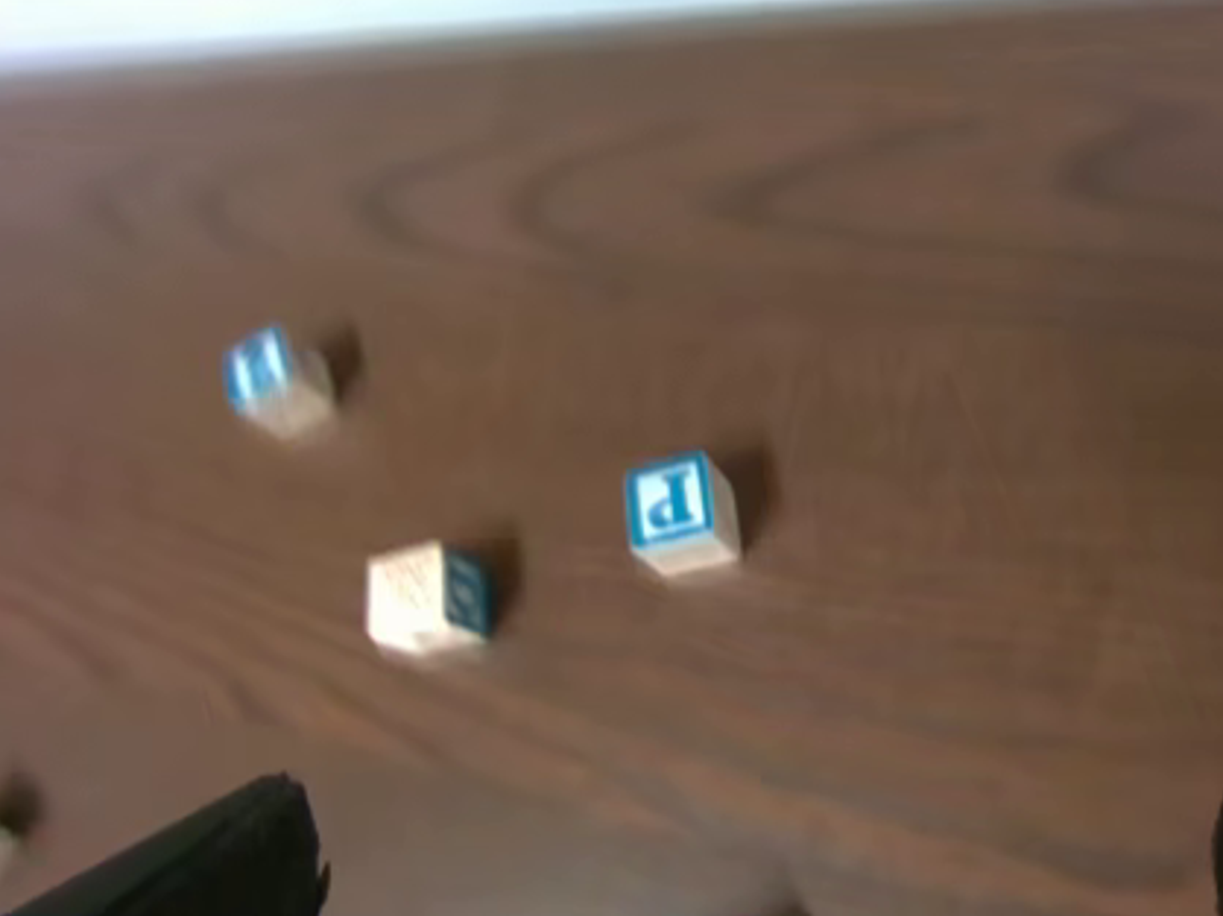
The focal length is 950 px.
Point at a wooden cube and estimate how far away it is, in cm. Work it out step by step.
Position in the image: (680, 498)
Edge pixels: (669, 460), (692, 572)
Span in the image = √((692 - 669)² + (572 - 460)²) = 114 px
True span ≈ 4.0 cm
Distance from the camera = focal length × true span / span in the image = 950 × 4.0 / 114 = 33.3 cm
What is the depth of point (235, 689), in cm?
37.8
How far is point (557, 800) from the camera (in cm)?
32.2
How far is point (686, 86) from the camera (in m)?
0.427
